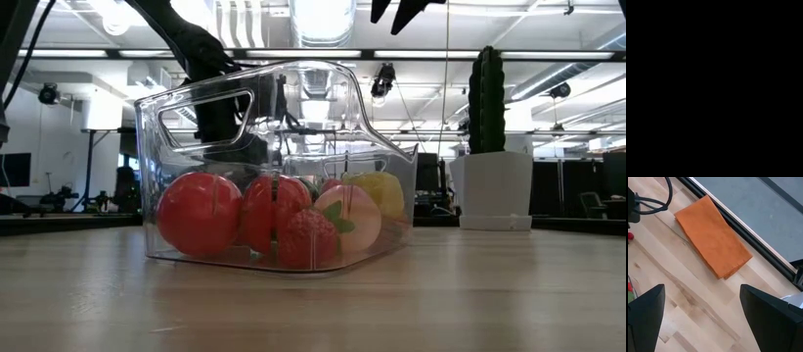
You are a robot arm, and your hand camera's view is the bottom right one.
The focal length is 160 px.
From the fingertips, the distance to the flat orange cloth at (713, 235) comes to 36.9 cm.
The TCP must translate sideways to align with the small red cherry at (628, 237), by 19.0 cm left.
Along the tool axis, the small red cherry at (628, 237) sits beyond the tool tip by 34.5 cm.
